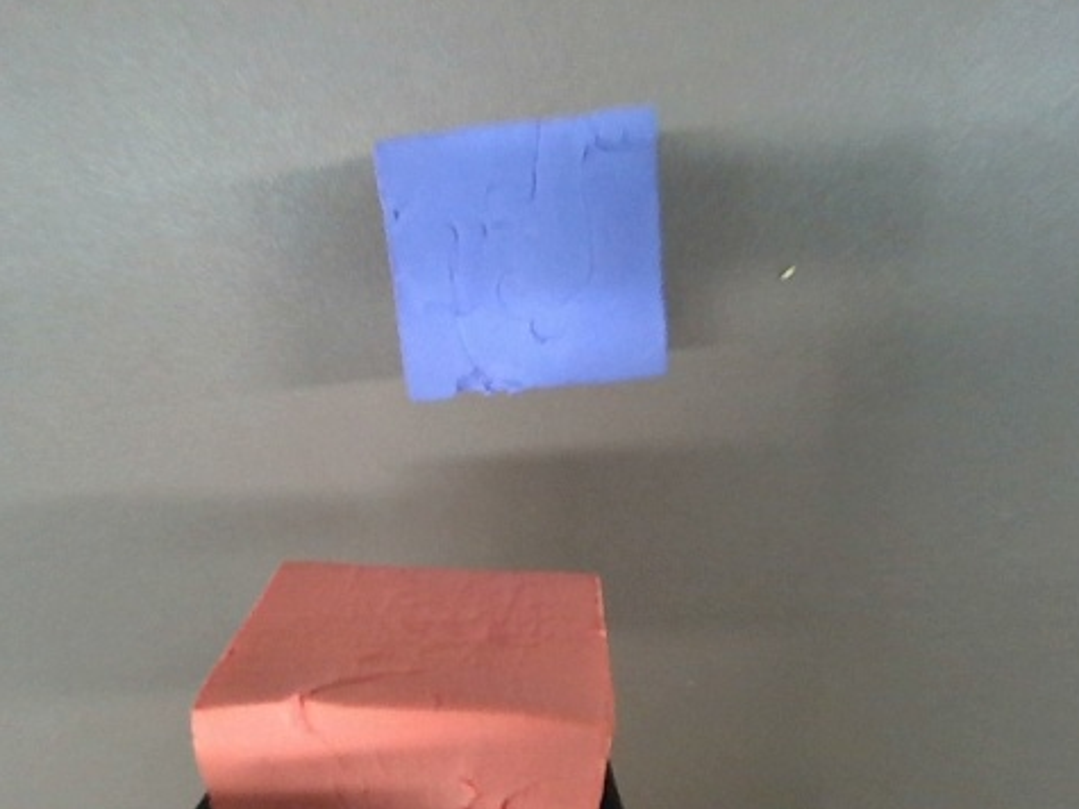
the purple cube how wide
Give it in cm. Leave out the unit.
6.0
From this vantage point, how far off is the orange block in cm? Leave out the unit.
13.1
